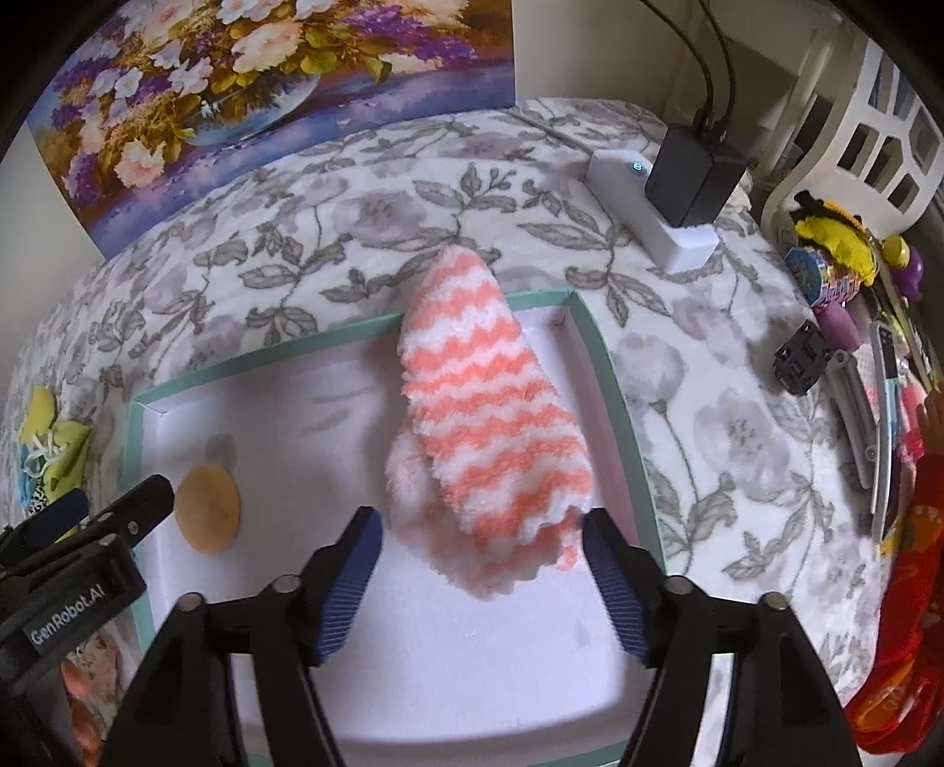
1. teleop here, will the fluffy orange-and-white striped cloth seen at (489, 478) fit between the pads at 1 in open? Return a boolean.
False
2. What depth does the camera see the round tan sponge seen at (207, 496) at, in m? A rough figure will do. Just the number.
0.15
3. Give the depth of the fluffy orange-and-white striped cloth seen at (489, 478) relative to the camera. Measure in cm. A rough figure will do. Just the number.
13
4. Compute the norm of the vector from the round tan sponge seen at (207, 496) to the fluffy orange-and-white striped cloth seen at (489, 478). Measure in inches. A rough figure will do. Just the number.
6
